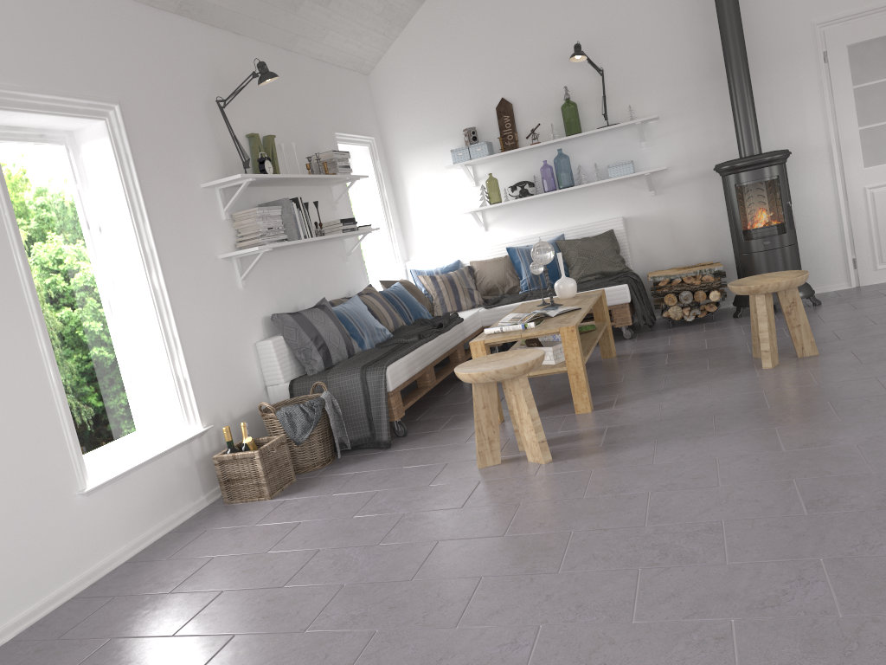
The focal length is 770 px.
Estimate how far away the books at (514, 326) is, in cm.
445.3
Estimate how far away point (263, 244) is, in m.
4.72
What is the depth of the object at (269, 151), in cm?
499.7
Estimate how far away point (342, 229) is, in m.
5.63
